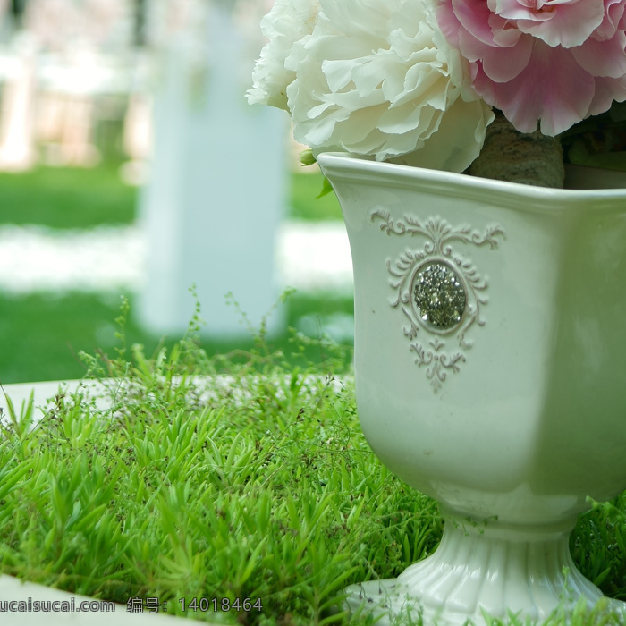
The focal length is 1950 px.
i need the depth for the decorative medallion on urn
95.1 cm.
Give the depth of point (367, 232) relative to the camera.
98.1 cm.
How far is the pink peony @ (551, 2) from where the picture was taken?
91.7 cm.
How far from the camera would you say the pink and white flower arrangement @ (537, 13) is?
92.3 cm.
